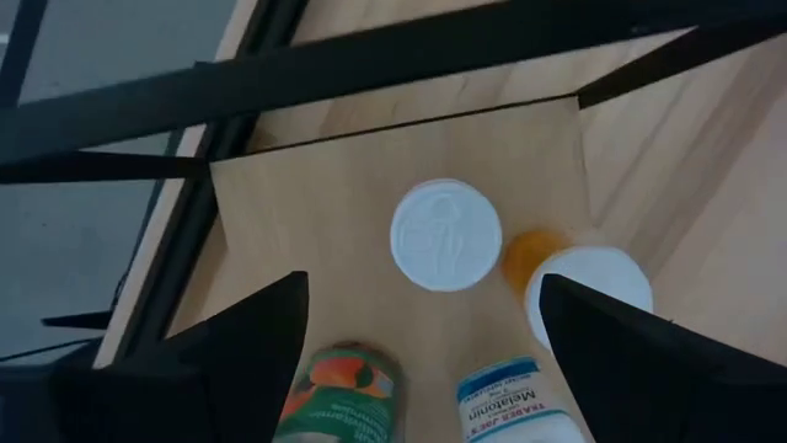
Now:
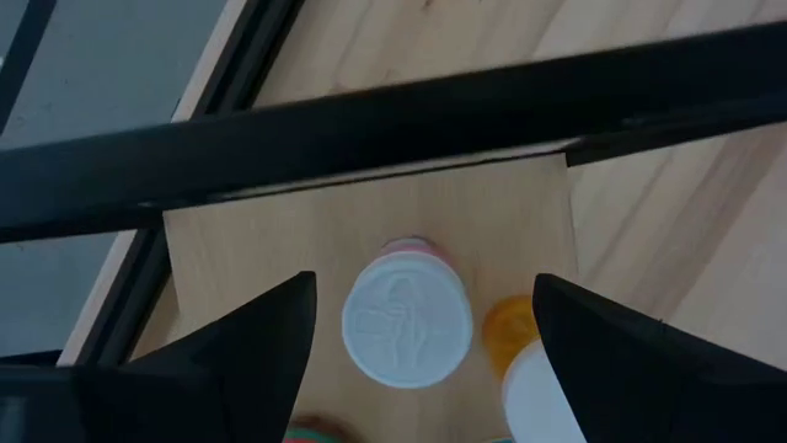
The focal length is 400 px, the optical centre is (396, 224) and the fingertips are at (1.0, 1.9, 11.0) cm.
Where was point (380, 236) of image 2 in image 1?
[409, 179]
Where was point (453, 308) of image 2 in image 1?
[486, 221]
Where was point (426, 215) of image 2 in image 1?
[450, 159]
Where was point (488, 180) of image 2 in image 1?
[507, 125]
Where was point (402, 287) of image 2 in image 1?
[442, 205]
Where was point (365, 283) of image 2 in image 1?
[411, 204]
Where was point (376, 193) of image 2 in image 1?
[405, 141]
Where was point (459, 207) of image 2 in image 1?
[481, 150]
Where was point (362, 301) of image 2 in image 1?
[408, 218]
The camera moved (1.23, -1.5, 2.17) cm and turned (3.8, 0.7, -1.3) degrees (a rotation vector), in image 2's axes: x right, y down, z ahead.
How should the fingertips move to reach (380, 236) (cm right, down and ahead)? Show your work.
Same point in image 1: (409, 179)
Lens distortion: small
Without the rotation = (409, 179) rotated by (-3.8, -0.7, 1.3) degrees = (405, 206)
Disparity in y = 206 - 236 = -30 px
Pixels from centre = 206 - 224 = -18 px
Depth = (focal length * move down - pixels from centre * move ahead) / disparity = (400 * (-1.5) - (-18) * 2.17) / (-30) = (-600 - (-39.06)) / (-30) = -560.94 / (-30) = 18.7 cm
Right of the camera = (x - centre x) * depth / focal length = (380 - 396) * 18.7 / 400 = -0.7 cm
Down from the camera = (y - centre y) * depth / focal length = (236 - 224) * 18.7 / 400 = 0.6 cm
From the fingertips = (right, down, depth) - fingertips = (-0.7, 0.6, 18.7) - (1.0, 1.9, 11.0) = (-1.7, -1.3, 7.7) cm
Between the fingers? no
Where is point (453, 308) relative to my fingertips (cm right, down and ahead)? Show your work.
Same point in image 1: (486, 221)
Lens distortion: small
Without the rotation = (486, 221) rotated by (-3.8, -0.7, 1.3) degrees = (481, 250)
Disparity in y = 250 - 308 = -58 px
Pixels from centre = 250 - 224 = 26 px
Depth = (focal length * move down - pixels from centre * move ahead) / disparity = (400 * (-1.5) - 26 * 2.17) / (-58) = (-600 - 56.42) / (-58) = -656.42 / (-58) = 11.3 cm
Right of the camera = (x - centre x) * depth / focal length = (453 - 396) * 11.3 / 400 = 1.6 cm
Down from the camera = (y - centre y) * depth / focal length = (308 - 224) * 11.3 / 400 = 2.4 cm
From the fingertips = (right, down, depth) - fingertips = (1.6, 2.4, 11.3) - (1.0, 1.9, 11.0) = (0.6, 0.5, 0.3) cm
Between the fingers? yes
